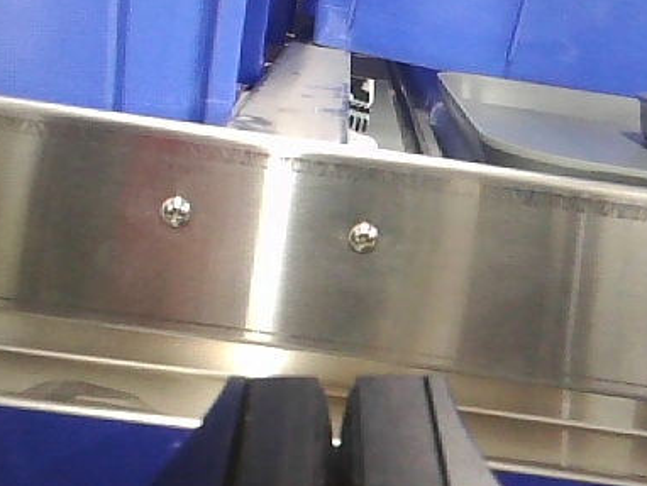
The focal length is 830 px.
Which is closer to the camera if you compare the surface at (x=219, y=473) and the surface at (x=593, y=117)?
The surface at (x=219, y=473)
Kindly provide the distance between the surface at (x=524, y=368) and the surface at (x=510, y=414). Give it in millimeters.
About 15 mm
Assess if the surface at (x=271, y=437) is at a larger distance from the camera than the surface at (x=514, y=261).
No
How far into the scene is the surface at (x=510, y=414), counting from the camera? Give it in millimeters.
About 265 mm
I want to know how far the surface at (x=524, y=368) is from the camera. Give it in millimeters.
About 261 mm
